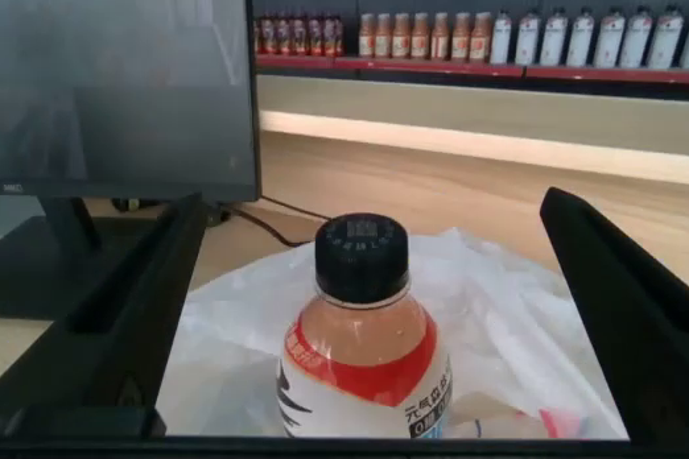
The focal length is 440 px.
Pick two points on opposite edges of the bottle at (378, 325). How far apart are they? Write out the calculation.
Actual size ≈ 4.9 cm
Edges: (291, 324), (435, 326)
Apparent size = √((435 − 291)² + (326 − 324)²) = 144 px
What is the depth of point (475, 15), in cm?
159.4
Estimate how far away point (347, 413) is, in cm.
13.5
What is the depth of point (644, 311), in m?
0.082
